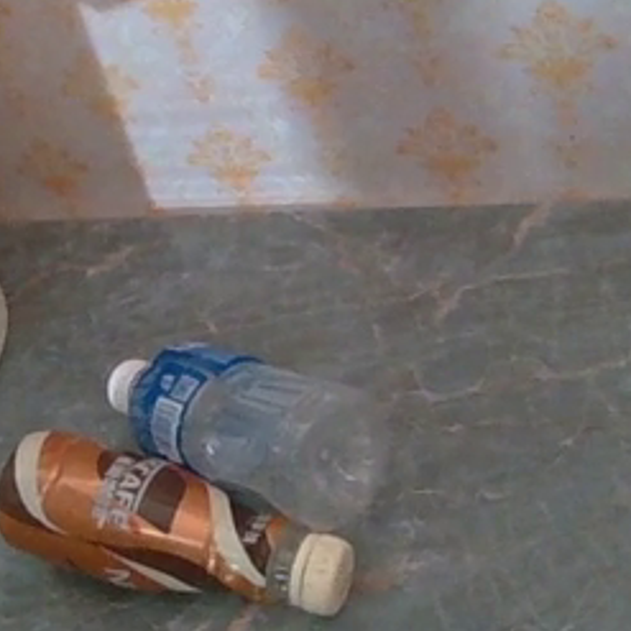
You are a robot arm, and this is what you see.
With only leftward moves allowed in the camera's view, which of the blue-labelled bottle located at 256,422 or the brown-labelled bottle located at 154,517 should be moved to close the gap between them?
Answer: The blue-labelled bottle
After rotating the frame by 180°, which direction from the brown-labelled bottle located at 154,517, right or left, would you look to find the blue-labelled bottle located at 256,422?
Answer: Left
